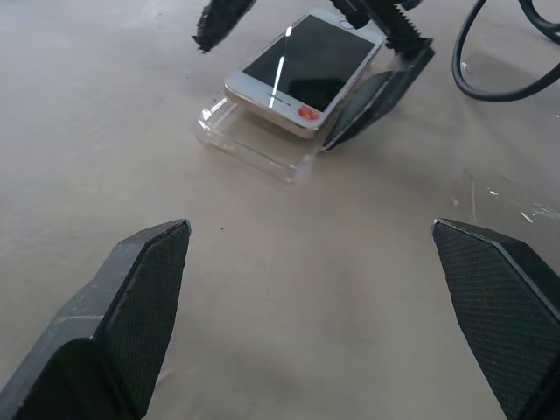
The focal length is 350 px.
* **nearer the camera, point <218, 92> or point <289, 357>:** Point <289, 357>.
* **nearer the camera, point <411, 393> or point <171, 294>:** Point <171, 294>.
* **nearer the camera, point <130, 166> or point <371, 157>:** Point <130, 166>.
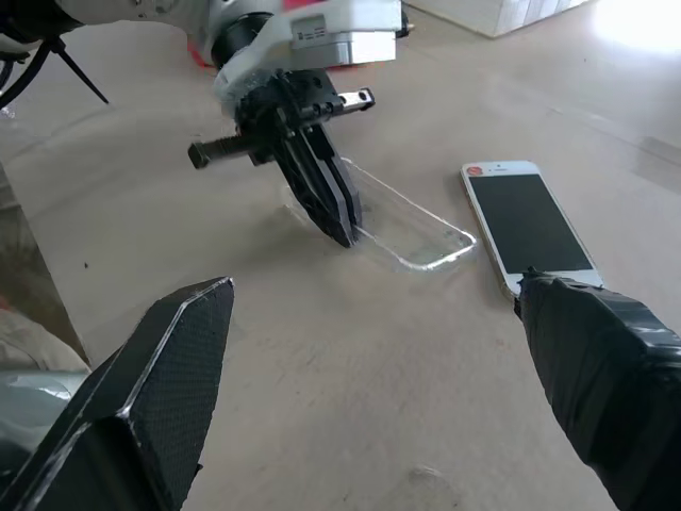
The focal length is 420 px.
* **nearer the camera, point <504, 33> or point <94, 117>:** Point <94, 117>.
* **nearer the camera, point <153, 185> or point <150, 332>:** Point <150, 332>.
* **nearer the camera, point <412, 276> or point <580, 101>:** Point <412, 276>.
